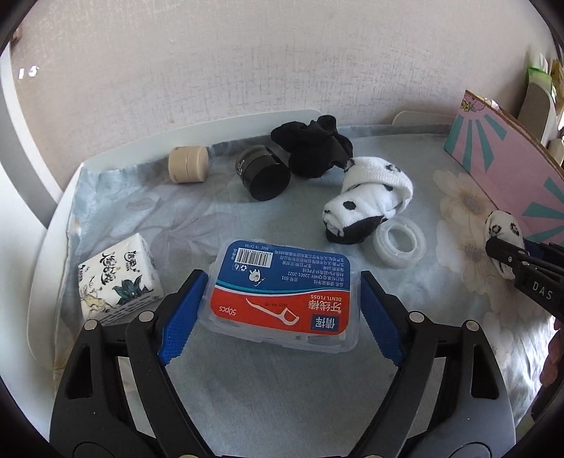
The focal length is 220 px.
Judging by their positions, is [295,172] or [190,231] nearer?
[190,231]

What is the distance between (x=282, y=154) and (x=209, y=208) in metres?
0.086

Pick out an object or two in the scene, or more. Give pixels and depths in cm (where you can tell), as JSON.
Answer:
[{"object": "tissue pack", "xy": [118, 278], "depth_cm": 9.9}, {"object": "dental floss box", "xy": [283, 291], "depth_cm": 9.5}, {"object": "tape ring", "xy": [400, 241]}]

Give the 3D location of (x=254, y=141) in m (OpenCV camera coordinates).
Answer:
(-0.028, -0.076, 0.203)

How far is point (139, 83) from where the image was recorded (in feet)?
0.434

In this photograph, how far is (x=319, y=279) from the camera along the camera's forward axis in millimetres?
98

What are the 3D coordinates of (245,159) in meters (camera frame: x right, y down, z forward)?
(-0.030, -0.047, 0.166)

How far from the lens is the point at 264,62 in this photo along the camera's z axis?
15.3 cm

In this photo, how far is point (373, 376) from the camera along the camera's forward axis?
0.088 meters

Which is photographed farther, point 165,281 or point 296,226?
point 296,226

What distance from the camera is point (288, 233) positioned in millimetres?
148

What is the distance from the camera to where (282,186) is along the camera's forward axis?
0.553 feet

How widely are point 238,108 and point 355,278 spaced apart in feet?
0.564

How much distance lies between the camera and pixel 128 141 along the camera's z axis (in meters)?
0.165

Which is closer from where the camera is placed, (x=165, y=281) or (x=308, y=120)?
(x=165, y=281)

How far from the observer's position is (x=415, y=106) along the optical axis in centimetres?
21.1

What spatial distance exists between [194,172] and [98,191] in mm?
116

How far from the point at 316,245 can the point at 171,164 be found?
142 mm
